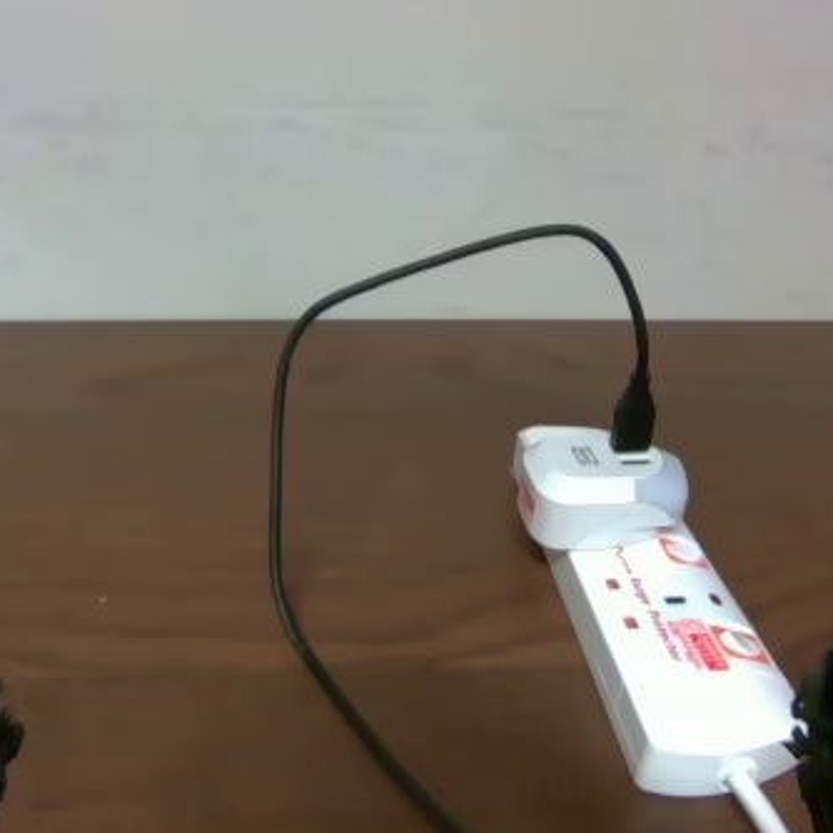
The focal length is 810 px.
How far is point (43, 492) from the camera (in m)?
0.413
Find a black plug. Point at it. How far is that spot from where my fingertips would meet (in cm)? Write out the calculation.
Where the fingertips would meet: pixel (377, 741), depth ≈ 9.5 cm
Black plug: pixel (632, 410), depth ≈ 34.4 cm
Forward = object depth - fingertip depth = 34.4 - 9.5 = 24.9 cm
Right of the fingertips ≈ 10.8 cm
Down from the fingertips ≈ -4.9 cm
Total distance = √(forward² + right² + down²) = √(24.9² + 10.8² + (-4.9)²) = 27.6 cm
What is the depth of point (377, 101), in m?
0.536
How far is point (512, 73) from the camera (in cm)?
53.4
